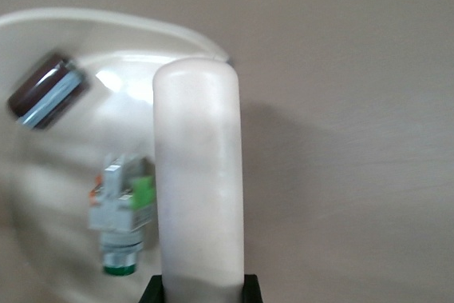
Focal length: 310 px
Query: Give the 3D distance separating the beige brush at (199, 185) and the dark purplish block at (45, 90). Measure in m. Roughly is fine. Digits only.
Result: 0.16
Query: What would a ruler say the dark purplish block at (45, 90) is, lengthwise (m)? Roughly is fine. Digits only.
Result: 0.06
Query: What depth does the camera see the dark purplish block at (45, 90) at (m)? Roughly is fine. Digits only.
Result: 0.22
